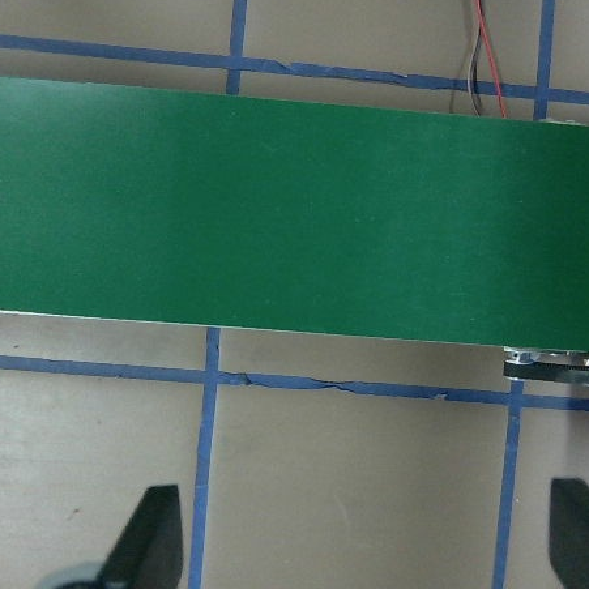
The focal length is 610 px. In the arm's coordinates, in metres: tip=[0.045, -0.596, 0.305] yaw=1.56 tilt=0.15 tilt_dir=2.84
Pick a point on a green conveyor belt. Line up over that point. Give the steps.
Green conveyor belt: pixel (85, 200)
Spot straight below the gripper: (316, 365)
Error right in the picture ≈ -0.148 m
Error up in the picture ≈ 0.117 m
Picture right, in the arm's axes = (cos(yaw), sin(yaw)) = (cos(1.56), sin(1.56)) = (0.011, 1.000)
Picture up, in the arm's axes = (-sin(yaw), cos(yaw)) = (-1.000, 0.011)
Move = error right × picture right + error up × picture up = -0.148 × (0.011, 1.000) + 0.117 × (-1.000, 0.011) = (-0.119, -0.147) m
New position = tip + move = (0.045, -0.596) + (-0.119, -0.147) = (-0.074, -0.743) m
Distance to move = √((-0.119)² + (-0.147)²) = 0.189 m
Lined up already (within 0.02 m)? 0.189 ≥ 0.02, so no
